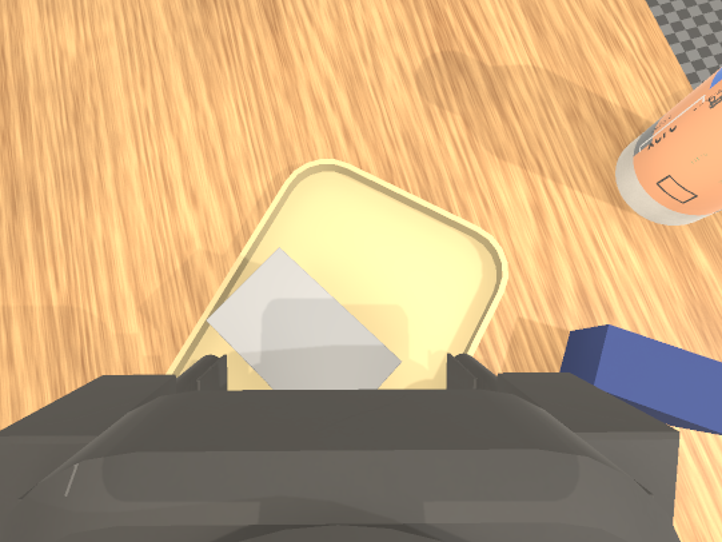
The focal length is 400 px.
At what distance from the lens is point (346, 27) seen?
255mm

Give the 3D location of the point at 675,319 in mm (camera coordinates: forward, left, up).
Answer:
(212, -160, -25)

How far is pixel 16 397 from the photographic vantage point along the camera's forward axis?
0.659ft

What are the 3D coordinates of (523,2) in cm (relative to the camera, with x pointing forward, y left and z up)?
(25.9, -10.0, 16.6)

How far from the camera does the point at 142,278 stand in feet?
0.71

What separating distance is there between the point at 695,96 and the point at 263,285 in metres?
0.20

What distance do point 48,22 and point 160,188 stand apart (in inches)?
5.84

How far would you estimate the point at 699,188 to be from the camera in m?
0.19

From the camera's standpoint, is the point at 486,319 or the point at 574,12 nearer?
the point at 486,319

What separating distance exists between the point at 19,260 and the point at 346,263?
188 mm

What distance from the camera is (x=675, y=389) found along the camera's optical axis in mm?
172

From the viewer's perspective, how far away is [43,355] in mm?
206

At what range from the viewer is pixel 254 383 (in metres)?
0.20

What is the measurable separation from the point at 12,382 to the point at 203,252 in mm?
122

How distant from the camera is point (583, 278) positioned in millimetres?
217

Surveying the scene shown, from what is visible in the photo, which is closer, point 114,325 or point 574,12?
point 114,325

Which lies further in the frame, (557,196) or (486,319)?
(557,196)
